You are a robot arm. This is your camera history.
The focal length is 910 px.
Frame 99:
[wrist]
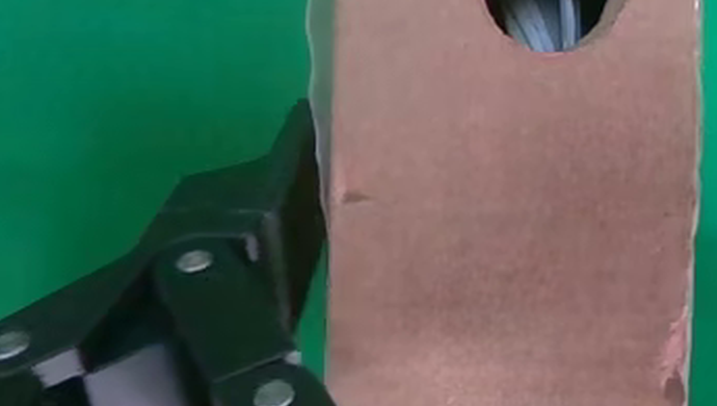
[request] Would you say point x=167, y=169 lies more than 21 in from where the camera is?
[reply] no
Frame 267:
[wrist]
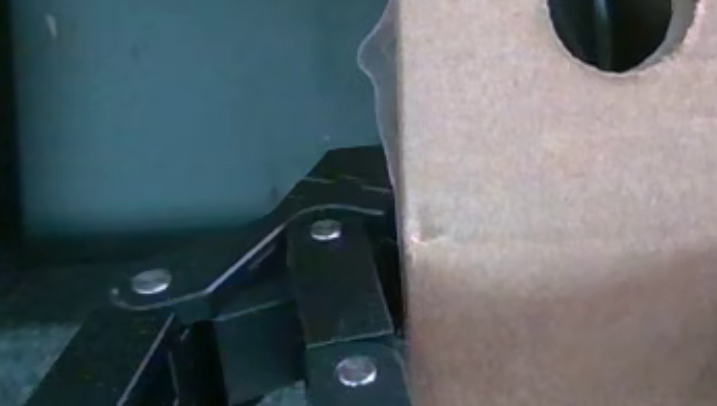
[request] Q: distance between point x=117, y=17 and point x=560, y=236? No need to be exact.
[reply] Best guess: 13 in.
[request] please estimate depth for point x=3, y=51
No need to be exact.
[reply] 17 in, roughly.
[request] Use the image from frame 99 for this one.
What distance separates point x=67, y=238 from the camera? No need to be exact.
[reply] 16 in, roughly.
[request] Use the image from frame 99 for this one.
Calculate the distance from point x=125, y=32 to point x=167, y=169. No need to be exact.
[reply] Approximately 2 in.
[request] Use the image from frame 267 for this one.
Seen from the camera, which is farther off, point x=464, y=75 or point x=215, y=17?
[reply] Point x=215, y=17 is the farther one.
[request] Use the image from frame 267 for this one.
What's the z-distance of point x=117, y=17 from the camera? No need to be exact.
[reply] Approximately 17 in.
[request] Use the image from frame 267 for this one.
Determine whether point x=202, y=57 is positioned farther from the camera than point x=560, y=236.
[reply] yes
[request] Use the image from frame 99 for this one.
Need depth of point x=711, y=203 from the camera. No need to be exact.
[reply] The depth is 14 in.
